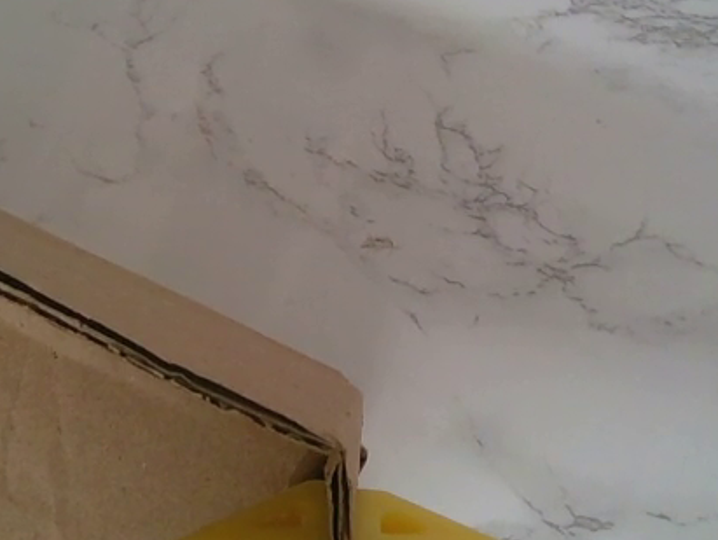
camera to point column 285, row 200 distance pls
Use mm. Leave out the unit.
281

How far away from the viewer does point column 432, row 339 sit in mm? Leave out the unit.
270

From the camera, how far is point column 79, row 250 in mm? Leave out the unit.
277

